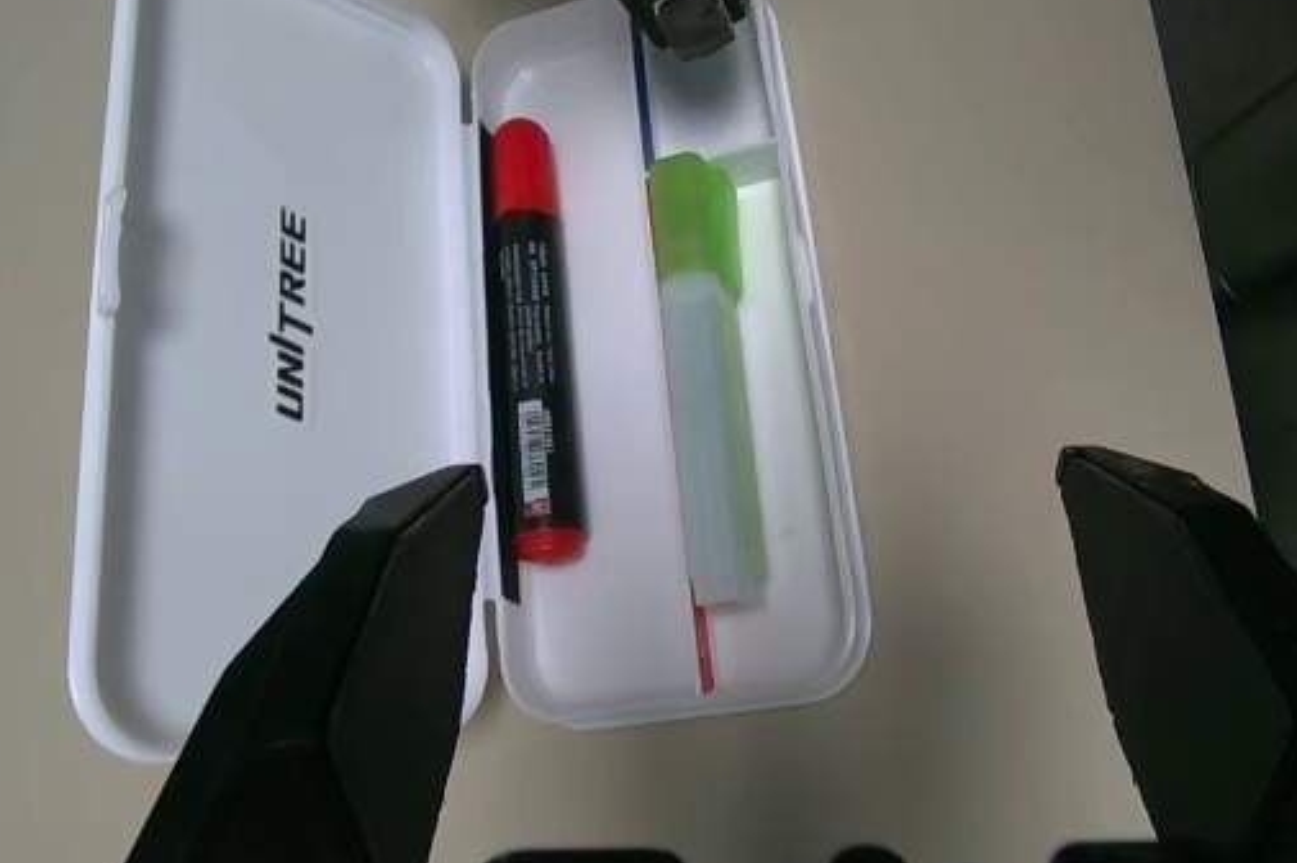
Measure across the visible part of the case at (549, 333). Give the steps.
Physical size ≈ 16.2 cm
Endpoints: (88, 333), (825, 333)
Size in the image = 825 − 88 = 737 px
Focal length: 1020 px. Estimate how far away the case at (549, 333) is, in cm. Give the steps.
Distance from the camera = focal length × physical size ÷ size in the image = 1020 × 16.2 ÷ 737 = 22.4 cm
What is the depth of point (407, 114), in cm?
27.6
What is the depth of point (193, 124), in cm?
23.0
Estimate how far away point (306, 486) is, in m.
0.227
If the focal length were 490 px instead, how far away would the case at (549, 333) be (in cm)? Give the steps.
Distance from the camera = focal length × physical size ÷ size in the image = 490 × 16.2 ÷ 737 = 10.8 cm
